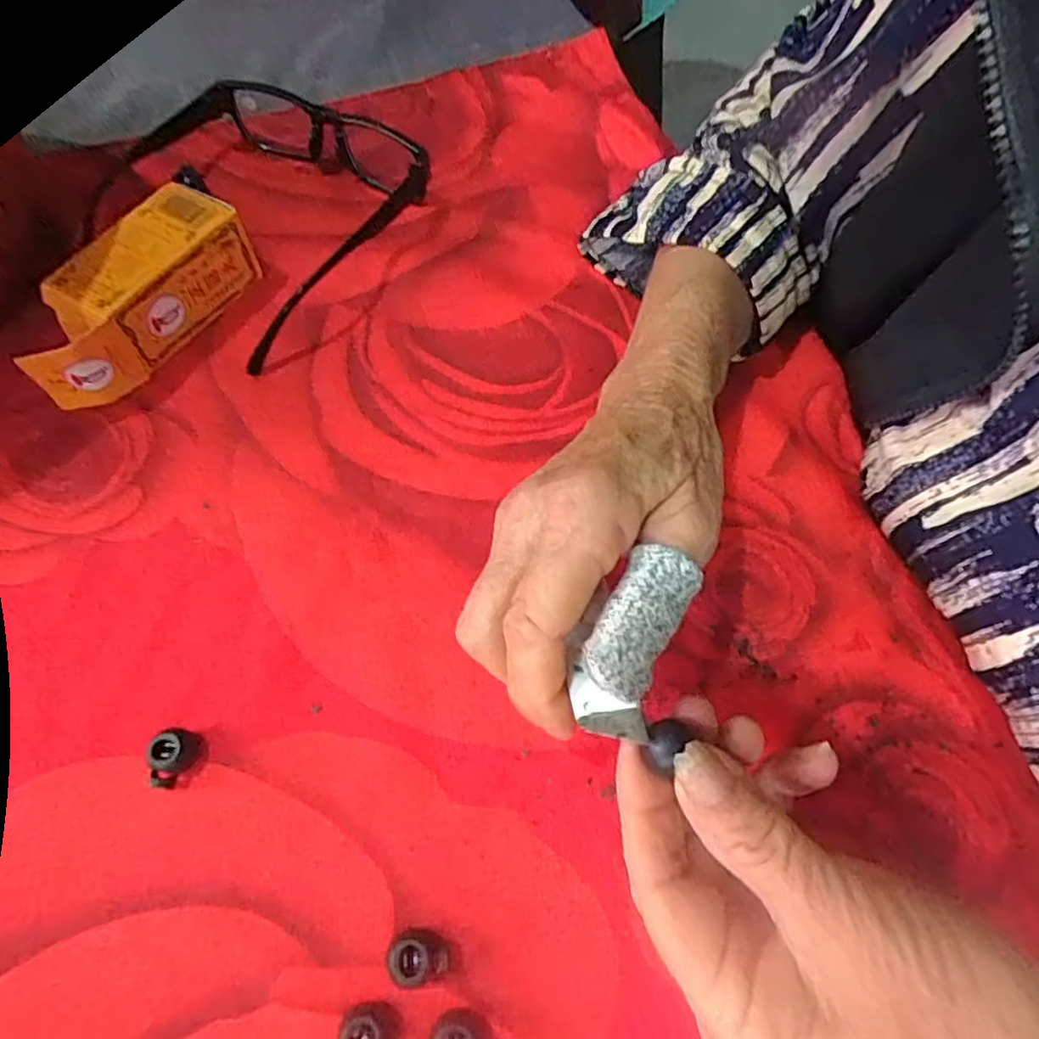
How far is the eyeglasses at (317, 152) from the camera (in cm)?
32.8
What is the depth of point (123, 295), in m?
0.269
